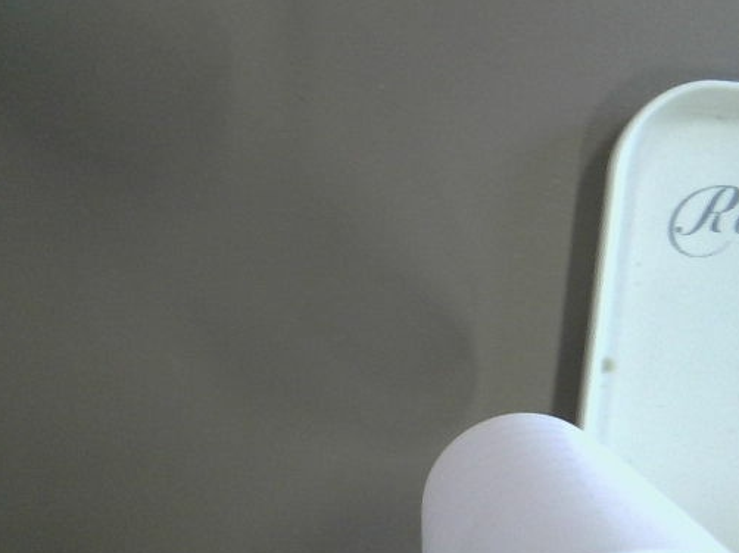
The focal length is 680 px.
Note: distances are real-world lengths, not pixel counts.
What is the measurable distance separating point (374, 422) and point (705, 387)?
0.421 ft

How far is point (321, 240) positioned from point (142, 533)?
0.422 feet

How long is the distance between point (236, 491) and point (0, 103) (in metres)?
0.16

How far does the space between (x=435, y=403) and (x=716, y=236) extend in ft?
0.41

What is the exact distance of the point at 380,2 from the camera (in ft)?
0.81

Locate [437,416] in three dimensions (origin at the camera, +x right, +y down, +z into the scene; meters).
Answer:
(0.026, 0.053, 0.258)

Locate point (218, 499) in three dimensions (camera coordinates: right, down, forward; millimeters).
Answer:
(-56, 84, 257)

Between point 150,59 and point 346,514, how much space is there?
0.18 metres

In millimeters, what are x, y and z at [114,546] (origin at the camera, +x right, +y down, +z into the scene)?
(-95, 101, 257)

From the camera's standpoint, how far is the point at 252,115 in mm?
247

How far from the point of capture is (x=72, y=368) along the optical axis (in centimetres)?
25.1

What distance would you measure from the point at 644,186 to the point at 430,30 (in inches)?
3.84

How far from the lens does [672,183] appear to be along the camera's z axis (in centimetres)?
25.4

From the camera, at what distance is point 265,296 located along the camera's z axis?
0.826ft

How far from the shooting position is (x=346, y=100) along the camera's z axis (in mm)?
248

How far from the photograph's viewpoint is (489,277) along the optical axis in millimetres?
255

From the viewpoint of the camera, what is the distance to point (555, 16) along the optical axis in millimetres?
248

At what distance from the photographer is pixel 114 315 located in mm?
250
